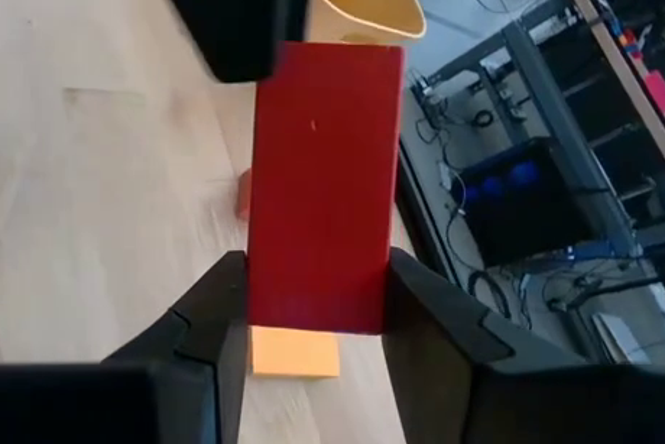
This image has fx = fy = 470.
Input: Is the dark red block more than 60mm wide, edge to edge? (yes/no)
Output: no
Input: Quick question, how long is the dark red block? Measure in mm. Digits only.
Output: 60
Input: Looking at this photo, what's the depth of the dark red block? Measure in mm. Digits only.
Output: 98
